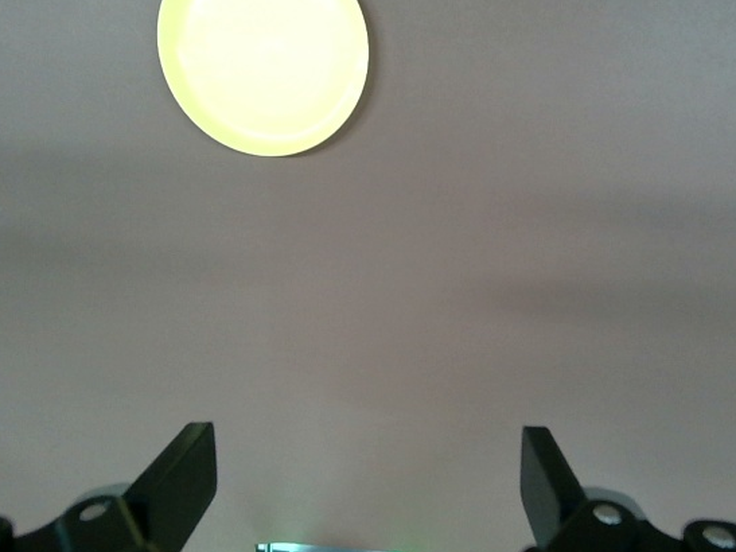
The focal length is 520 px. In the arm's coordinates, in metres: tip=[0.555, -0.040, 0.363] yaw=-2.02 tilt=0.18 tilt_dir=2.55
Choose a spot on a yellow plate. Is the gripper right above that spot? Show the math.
Yellow plate: pixel (263, 39)
Spot straight below the gripper: (403, 202)
Offset right in the image ~ -0.123 m
Offset up in the image ~ 0.149 m
Image right, in the arm's axes = (cos(yaw), sin(yaw)) = (cos(-2.02), sin(-2.02)) = (-0.434, -0.901)
Image up, in the arm's axes = (-sin(yaw), cos(yaw)) = (0.901, -0.434)
Move = offset right * image right + offset up * image up = -0.123 * (-0.434, -0.901) + 0.149 * (0.901, -0.434) = (0.188, 0.046) m
Goal = tip + move = (0.555, -0.040) + (0.188, 0.046) = (0.743, 0.006) m
Length of the move = sqrt(0.188**2 + 0.046**2) = 0.194 m
Lined up (within 0.02 m)? 0.194 >= 0.02, so no
